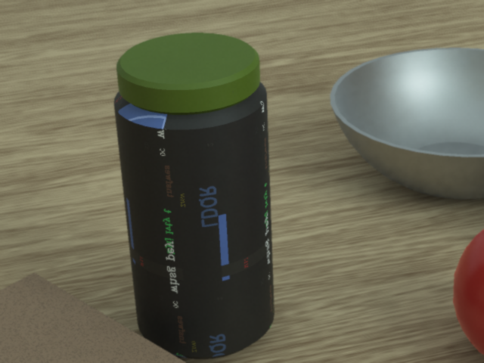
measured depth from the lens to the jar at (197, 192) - 0.508 m
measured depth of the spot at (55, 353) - 0.537 m
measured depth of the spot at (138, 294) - 0.559 m
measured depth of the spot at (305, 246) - 0.651 m
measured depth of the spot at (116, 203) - 0.707 m
